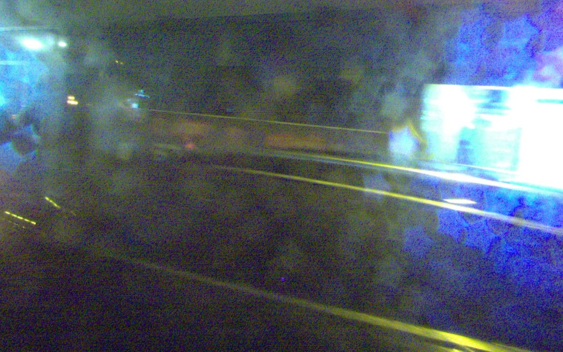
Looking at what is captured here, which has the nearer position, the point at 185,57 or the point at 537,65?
the point at 537,65

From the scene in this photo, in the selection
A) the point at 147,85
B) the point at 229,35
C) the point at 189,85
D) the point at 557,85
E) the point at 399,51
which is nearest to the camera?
the point at 557,85

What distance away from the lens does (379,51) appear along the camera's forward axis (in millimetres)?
6953

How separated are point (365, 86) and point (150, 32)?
16.8ft

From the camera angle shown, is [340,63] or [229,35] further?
[229,35]

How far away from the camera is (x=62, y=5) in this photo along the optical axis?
31.3 ft

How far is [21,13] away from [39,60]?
157 centimetres

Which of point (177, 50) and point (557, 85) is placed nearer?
point (557, 85)

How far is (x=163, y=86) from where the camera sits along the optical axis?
11763mm

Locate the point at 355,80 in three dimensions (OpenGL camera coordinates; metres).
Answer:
(1.15, 1.43, -7.13)

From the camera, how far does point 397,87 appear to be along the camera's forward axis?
6695 millimetres

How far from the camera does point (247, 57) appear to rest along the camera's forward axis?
27.0ft

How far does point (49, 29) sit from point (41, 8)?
1138mm

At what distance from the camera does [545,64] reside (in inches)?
227

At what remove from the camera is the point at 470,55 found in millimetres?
6234

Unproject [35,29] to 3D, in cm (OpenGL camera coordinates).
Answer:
(-568, 324, -1060)

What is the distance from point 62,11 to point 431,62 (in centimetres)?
794

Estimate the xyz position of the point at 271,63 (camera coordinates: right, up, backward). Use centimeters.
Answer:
(-17, 189, -797)

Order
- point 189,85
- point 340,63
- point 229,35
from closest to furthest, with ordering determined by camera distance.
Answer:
point 340,63
point 229,35
point 189,85

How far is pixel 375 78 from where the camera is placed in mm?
6920

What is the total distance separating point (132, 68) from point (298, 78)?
4297 mm

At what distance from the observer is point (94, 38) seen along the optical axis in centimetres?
1064

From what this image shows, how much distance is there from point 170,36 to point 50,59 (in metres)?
4.03
